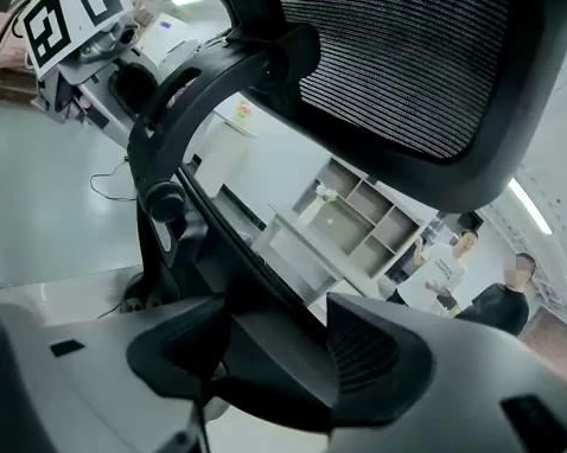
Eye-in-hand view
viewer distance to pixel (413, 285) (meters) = 1.506
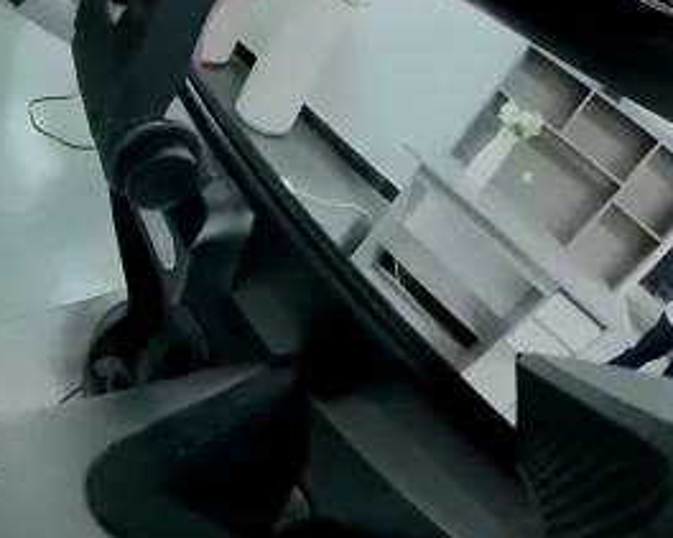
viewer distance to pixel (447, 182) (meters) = 1.238
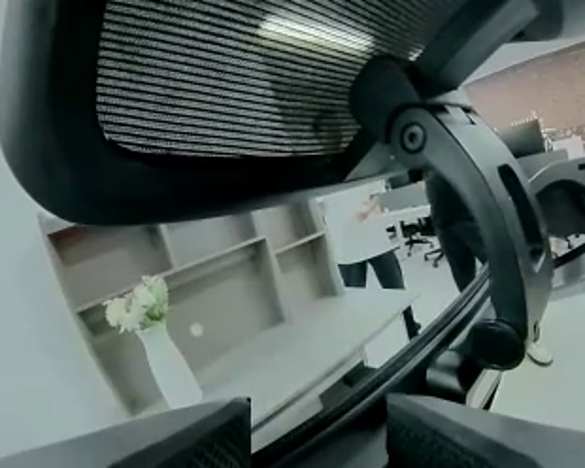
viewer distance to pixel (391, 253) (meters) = 1.717
